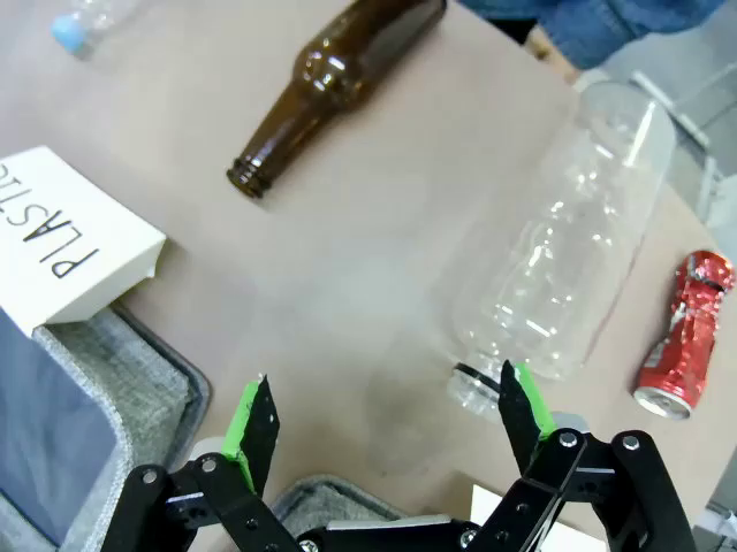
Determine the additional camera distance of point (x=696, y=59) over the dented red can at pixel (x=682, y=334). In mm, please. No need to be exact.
894
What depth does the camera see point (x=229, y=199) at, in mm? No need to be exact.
249
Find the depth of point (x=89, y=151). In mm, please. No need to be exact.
240
